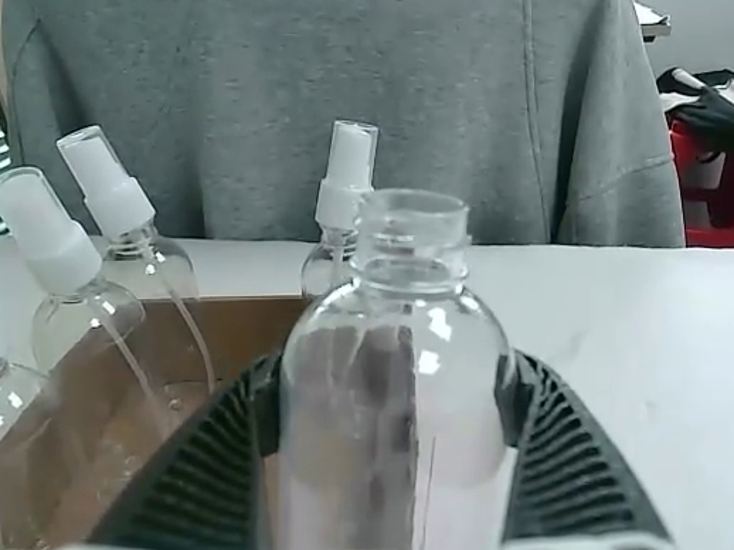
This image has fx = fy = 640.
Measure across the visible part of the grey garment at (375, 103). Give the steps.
Physical size ≈ 52.3 cm
Endpoints: (8, 103), (659, 104)
Apparent size = √((659 - 8)² + (104 - 103)²) = 651 px
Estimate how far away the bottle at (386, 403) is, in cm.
12.9
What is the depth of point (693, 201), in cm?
208.3
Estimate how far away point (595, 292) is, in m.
0.44
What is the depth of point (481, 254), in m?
0.50
